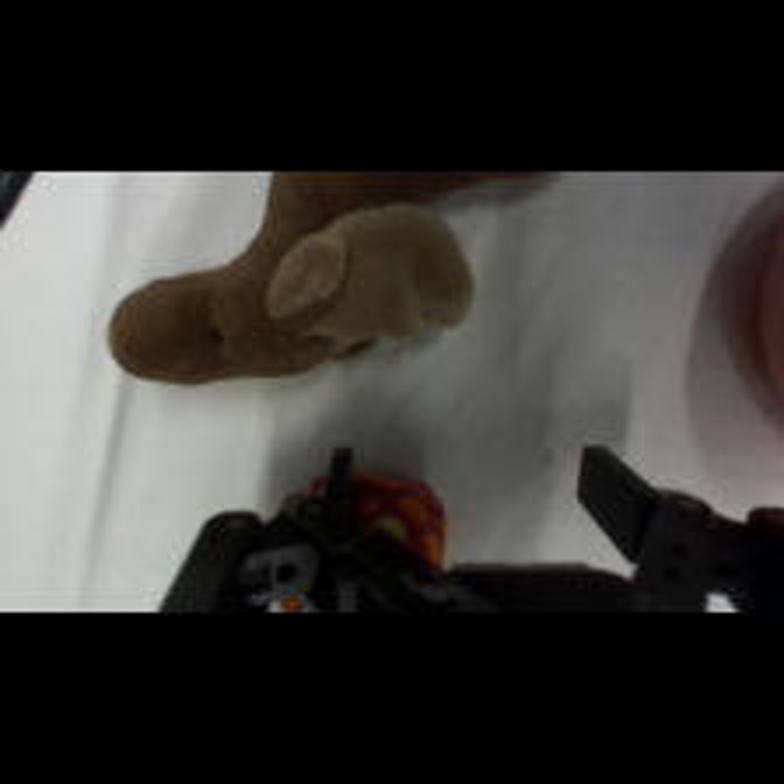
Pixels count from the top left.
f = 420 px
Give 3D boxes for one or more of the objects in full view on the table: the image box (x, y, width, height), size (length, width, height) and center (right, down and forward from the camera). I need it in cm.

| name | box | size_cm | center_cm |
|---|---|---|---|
| brown plush moose | [108, 172, 431, 213] | [13.3, 5.8, 6.0] | [-2.3, -3.9, 14.4] |

